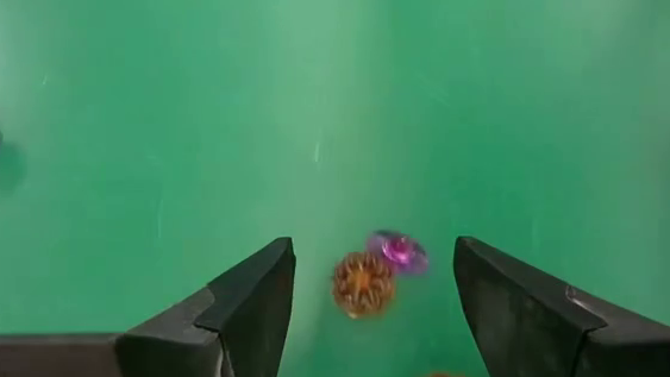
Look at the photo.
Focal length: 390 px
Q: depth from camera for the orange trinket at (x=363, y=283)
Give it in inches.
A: About 5.5 in.
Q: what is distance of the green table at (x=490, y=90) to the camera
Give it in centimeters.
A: About 17.1 cm.
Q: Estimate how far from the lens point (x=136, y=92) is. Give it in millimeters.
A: About 183 mm.
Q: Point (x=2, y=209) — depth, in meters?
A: About 0.163 m.
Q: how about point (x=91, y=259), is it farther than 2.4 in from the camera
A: Yes.
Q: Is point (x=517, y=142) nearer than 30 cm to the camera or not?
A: Yes.
